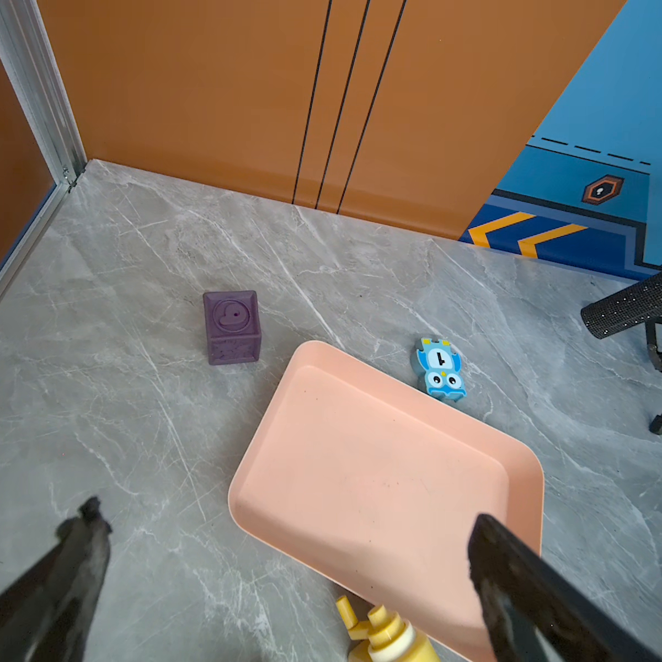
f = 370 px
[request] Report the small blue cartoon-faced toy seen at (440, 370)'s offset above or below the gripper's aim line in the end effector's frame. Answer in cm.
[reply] The gripper should go 15 cm down.
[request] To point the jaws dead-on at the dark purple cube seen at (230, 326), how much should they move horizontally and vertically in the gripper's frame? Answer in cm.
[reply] Move 6 cm left and 8 cm down.
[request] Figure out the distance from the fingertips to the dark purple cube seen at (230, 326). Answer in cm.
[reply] That's about 29 cm.
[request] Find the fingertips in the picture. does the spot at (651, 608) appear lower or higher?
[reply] The spot at (651, 608) is lower in the picture.
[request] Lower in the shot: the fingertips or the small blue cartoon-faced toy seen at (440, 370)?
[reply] The fingertips are lower in the shot.
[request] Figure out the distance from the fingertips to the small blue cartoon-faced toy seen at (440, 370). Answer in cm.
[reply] That's about 37 cm.
